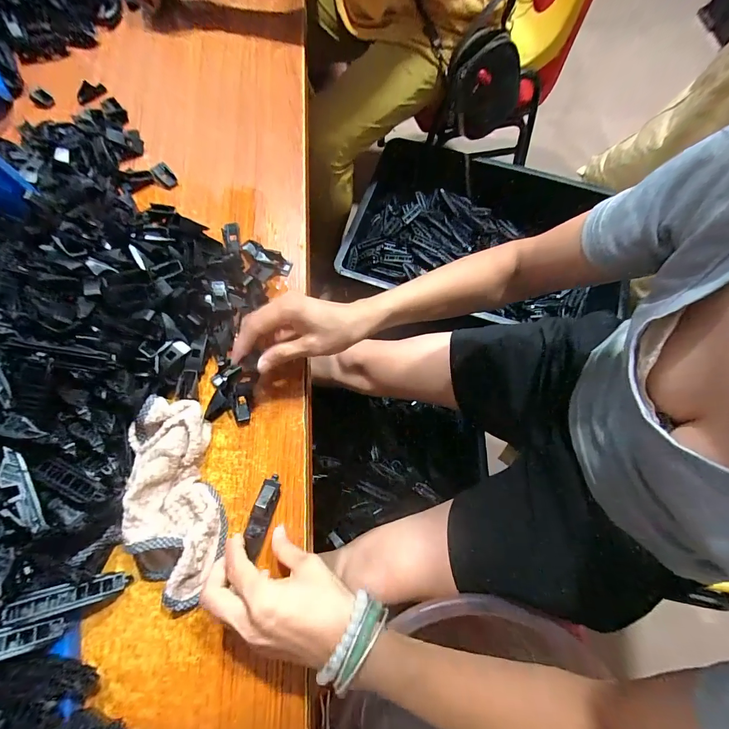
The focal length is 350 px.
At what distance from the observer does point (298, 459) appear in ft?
1.12

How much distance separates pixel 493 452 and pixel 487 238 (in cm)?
51.0

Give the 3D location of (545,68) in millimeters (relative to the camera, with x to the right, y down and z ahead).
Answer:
(434, -709, 837)

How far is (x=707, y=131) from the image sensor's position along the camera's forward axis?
2.978 feet

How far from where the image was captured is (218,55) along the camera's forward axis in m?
0.55

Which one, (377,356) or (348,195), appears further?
(348,195)

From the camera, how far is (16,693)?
260mm

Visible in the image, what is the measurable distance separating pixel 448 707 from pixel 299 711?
4.85 inches

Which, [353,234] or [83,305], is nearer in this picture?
[83,305]

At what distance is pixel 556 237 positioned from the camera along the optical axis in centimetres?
35.5

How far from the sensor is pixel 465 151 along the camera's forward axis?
93.5cm

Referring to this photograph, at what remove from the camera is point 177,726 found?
27.8 centimetres

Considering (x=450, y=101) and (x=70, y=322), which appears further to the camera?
(x=450, y=101)

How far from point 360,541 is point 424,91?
846mm

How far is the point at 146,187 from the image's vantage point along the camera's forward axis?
17.64 inches

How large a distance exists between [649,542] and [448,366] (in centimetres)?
29.4

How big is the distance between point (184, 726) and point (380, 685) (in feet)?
0.56

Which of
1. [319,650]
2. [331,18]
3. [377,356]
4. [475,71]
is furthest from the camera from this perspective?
[331,18]

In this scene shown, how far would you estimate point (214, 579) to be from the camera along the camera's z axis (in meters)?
0.27

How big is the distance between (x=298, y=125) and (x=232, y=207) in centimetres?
15.8

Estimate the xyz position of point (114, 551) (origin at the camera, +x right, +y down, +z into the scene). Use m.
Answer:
(-0.227, 0.170, 0.318)

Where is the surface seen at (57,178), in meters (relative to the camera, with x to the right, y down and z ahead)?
(-0.359, -0.217, 0.408)

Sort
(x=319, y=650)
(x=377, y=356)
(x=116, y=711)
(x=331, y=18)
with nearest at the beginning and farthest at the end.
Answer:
(x=319, y=650) < (x=116, y=711) < (x=377, y=356) < (x=331, y=18)
